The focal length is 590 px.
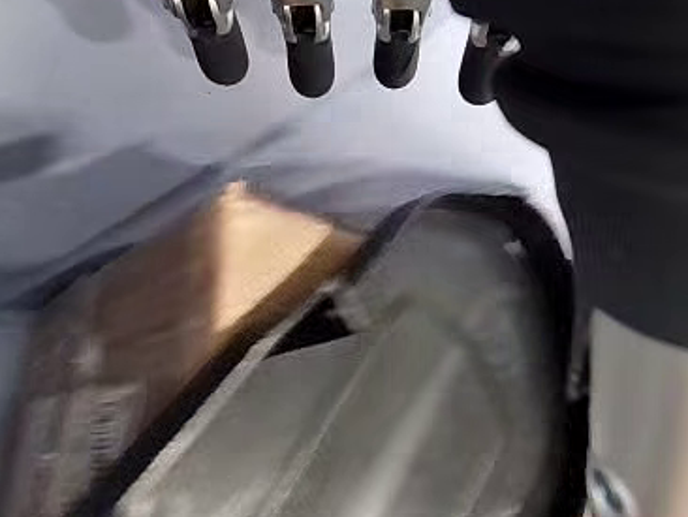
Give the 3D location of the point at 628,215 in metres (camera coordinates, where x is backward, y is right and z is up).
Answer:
(-0.061, 0.030, 0.005)

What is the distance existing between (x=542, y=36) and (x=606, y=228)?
0.02 metres

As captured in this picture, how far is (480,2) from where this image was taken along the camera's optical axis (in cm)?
6.3

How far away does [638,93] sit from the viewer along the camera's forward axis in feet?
0.18

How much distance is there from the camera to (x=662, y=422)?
0.07 m

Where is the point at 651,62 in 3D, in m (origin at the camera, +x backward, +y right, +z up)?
(-0.051, 0.027, 0.017)

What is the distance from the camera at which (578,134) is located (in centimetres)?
6.0

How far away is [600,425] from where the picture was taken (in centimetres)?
8.2

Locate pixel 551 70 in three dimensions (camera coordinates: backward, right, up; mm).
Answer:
(-61, 22, 20)

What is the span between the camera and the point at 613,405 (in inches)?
3.04

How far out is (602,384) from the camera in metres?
0.08

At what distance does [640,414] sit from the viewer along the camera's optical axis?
0.242 ft

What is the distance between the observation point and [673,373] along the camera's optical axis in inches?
2.69
